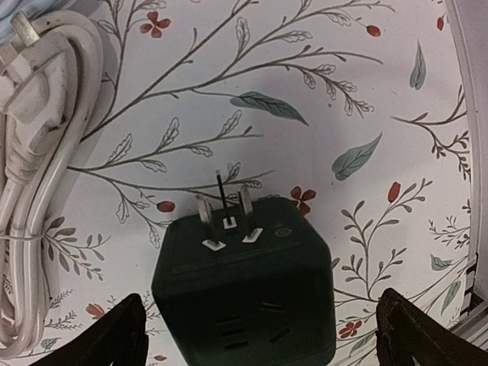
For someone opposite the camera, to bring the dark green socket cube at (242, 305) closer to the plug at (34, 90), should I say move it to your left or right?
right
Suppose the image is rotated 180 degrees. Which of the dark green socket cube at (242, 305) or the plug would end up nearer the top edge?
the dark green socket cube
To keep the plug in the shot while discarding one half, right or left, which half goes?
right
